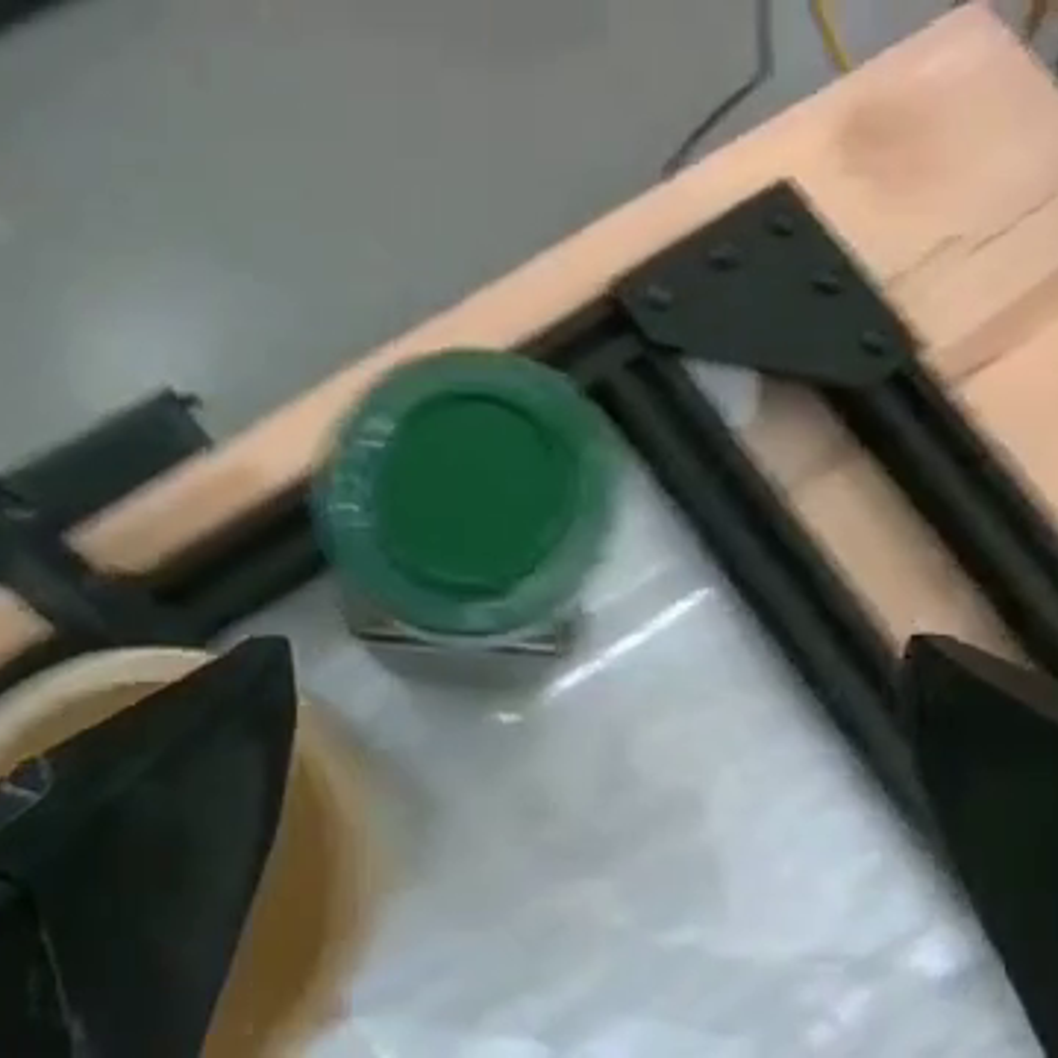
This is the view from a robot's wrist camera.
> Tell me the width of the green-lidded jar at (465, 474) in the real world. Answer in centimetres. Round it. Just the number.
4
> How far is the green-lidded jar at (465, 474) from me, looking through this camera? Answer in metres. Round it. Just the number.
0.15
